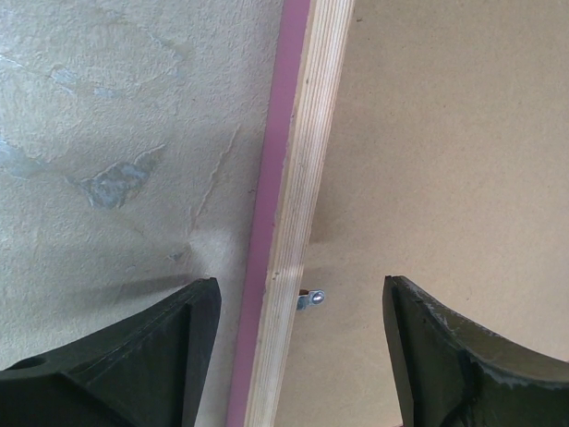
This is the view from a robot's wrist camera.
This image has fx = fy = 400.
### From where this photo was taken, how far away is the metal turn clip near <313, 298>? Answer in a sentence.
I'd estimate 18.1 centimetres.

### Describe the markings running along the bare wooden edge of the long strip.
Fine lengthwise grain lines

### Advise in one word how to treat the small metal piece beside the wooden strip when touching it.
Gently

### Distance from the spot at <179, 120> to the metal turn clip near <313, 298>? Tell me briefly.
Estimated: 9.6 centimetres.

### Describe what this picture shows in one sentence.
Two black gripper fingers hover over a wooden strip with a pinkish-purple side, which has a small metal clip beside it and separates a worn, pale grey surface from a flat brown panel.

